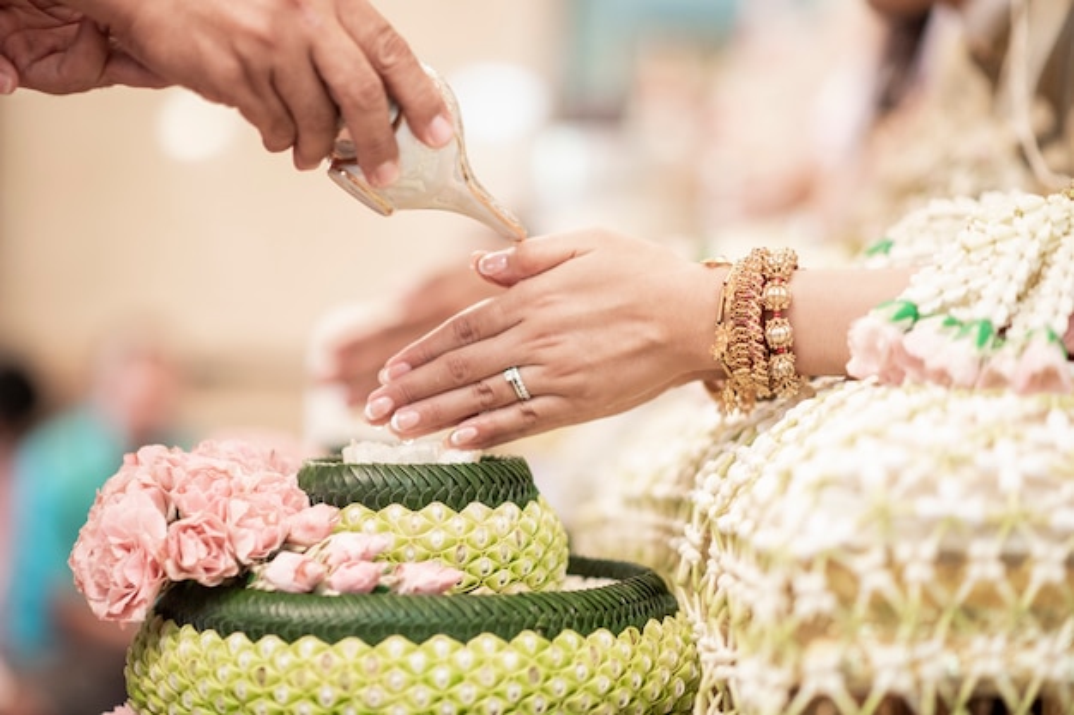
Range to the beaded gold bracelet seen at (755, 331) (centimeters)? Tell me briefly.
=> Estimated at 89.6 centimetres.
Range to the gold bracelet seen at (742, 335) (centimeters)? Tell me briefly.
=> Estimated at 89.6 centimetres.
Range to the woven banana leaf container seen at (450, 518) (centimeters)? Tell me briefly.
=> Estimated at 82.3 centimetres.
